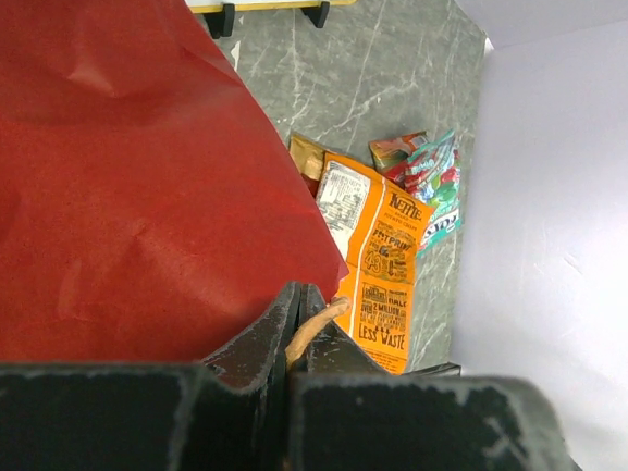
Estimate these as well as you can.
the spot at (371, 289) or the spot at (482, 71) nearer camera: spot at (371, 289)
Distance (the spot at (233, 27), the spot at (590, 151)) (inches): 27.2
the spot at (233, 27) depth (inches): 18.5
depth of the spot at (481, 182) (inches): 36.8
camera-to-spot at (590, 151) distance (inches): 31.0
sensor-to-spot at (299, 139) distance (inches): 21.3
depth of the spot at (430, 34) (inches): 29.5
